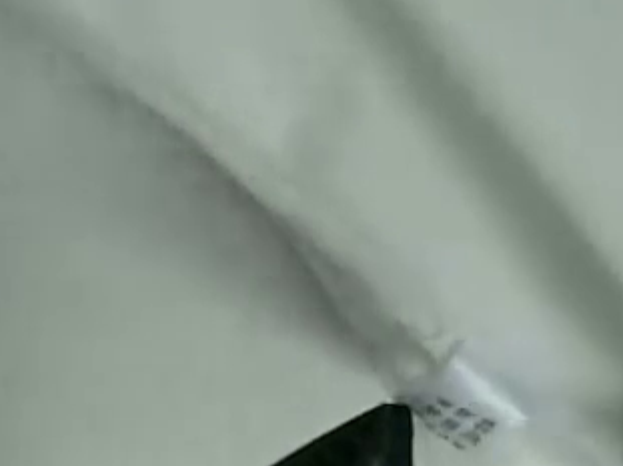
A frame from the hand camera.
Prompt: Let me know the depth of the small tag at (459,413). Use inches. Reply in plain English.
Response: Somewhere near 5.3 in.

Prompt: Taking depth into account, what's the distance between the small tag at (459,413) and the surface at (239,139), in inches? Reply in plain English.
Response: ~2.0 in

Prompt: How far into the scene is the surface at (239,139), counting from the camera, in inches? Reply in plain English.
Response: 4.9 in or so.

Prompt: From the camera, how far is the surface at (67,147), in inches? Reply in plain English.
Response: About 5.0 in.

